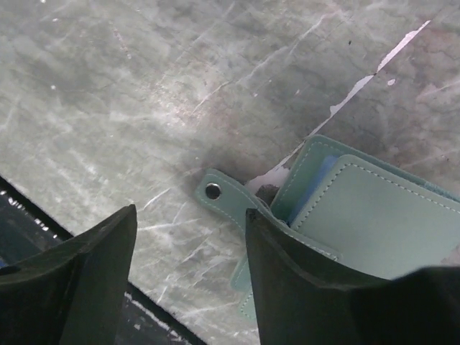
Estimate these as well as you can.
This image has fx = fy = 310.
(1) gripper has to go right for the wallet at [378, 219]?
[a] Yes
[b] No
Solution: a
